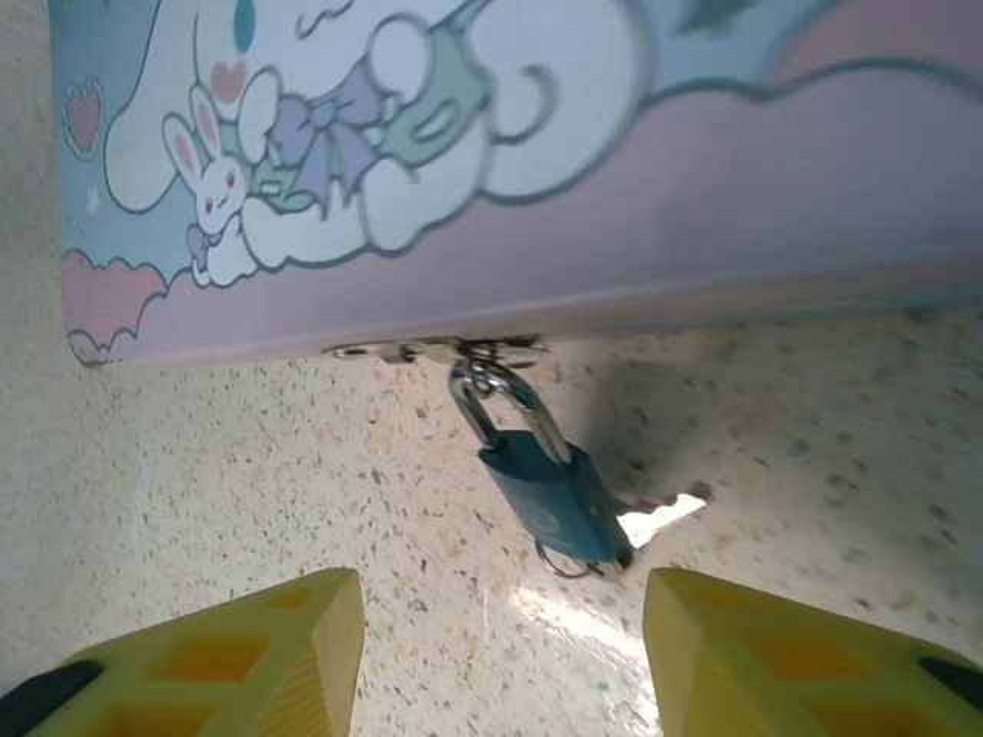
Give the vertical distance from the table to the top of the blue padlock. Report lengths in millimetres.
44 mm
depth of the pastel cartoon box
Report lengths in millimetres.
83 mm
